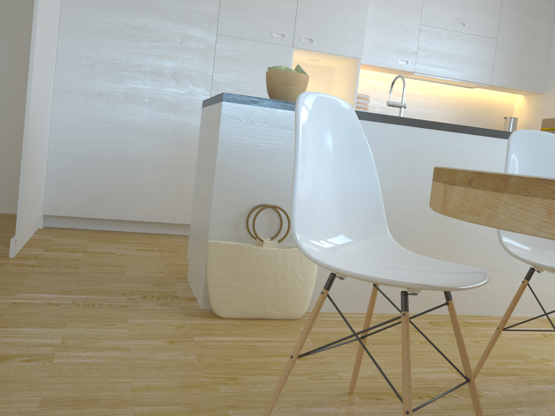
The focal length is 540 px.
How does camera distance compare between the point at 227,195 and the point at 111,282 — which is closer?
the point at 227,195

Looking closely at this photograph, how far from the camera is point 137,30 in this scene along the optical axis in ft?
12.7

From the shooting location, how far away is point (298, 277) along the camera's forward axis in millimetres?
2359

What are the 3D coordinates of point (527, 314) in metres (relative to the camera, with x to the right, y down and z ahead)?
(1.32, 0.56, 2.90)

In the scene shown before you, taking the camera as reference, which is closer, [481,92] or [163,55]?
[163,55]

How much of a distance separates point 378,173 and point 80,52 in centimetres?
241

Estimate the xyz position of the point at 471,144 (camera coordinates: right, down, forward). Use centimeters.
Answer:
(96, -32, 268)

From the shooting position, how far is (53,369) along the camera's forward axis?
5.43ft

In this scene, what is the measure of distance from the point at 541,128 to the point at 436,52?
1802 mm

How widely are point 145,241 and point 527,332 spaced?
246cm

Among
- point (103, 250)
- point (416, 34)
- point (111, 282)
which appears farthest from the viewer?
point (416, 34)

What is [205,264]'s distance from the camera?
7.80 ft

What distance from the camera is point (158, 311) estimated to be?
2306 millimetres

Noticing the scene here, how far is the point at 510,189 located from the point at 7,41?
445 cm

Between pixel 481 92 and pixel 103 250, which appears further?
pixel 481 92

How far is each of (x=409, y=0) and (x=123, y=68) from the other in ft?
8.24

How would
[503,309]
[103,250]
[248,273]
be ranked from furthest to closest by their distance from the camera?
[103,250] > [503,309] > [248,273]

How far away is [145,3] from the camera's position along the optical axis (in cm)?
385

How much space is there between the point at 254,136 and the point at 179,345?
3.06ft

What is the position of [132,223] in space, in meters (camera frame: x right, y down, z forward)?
(-1.10, 0.12, 4.12)

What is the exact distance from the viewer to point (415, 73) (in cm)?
476

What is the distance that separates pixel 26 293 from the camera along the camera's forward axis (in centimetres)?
235

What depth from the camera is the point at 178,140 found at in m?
4.04
